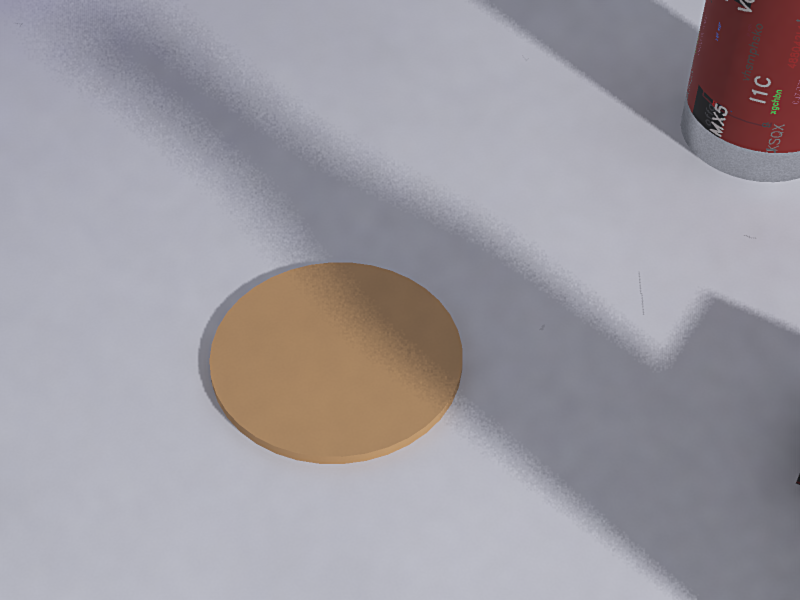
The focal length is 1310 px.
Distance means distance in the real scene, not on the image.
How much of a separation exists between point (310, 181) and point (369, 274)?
58mm

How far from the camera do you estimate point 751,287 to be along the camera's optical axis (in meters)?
0.47

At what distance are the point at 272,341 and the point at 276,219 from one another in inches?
2.52

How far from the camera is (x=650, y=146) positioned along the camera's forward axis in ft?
1.71

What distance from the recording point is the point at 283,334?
449 mm

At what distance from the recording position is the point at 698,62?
499 mm

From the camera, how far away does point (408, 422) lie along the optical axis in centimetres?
42.4

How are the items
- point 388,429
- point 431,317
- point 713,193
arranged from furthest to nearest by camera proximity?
point 713,193, point 431,317, point 388,429

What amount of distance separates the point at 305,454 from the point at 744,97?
0.21 meters

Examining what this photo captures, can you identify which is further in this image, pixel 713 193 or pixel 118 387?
pixel 713 193

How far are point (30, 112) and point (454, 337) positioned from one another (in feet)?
0.69

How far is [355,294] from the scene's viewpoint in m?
0.46

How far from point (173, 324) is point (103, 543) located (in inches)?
3.51

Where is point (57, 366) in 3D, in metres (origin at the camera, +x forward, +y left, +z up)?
(0.445, 0.116, -0.023)

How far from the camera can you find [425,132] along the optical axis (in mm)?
527

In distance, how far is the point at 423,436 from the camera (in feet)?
1.40

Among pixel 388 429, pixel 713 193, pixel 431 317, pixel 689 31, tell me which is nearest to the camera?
pixel 388 429

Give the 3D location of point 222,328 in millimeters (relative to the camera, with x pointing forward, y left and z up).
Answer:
(451, 61, -10)

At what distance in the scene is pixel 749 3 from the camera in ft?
1.50

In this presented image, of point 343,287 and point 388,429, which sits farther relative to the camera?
point 343,287

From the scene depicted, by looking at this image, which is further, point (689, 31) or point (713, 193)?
point (689, 31)

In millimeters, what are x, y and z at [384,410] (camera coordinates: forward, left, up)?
(427, 5, -36)

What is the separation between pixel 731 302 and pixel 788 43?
93 millimetres
